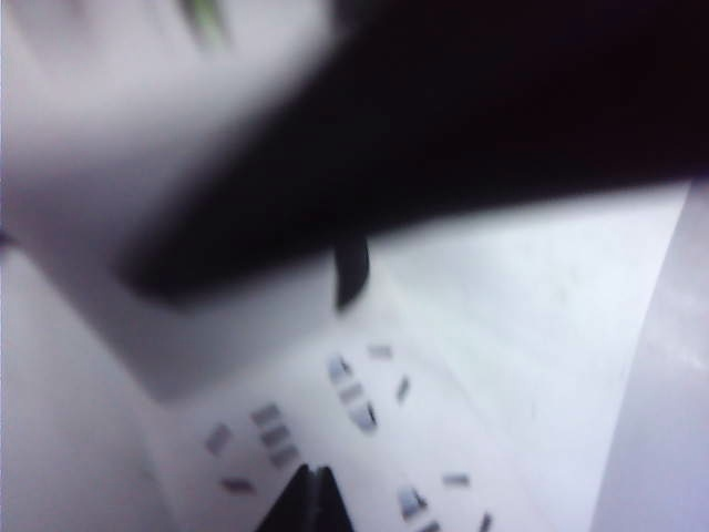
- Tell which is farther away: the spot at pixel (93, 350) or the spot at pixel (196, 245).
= spot at pixel (93, 350)
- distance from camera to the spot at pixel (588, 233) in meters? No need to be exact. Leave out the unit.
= 0.22
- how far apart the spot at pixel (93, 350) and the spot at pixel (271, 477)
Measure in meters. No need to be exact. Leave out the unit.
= 0.08
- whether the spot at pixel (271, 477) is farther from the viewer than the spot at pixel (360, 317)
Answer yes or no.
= no
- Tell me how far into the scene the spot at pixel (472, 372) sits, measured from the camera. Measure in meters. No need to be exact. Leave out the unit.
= 0.19
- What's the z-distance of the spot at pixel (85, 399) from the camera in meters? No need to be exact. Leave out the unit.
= 0.17
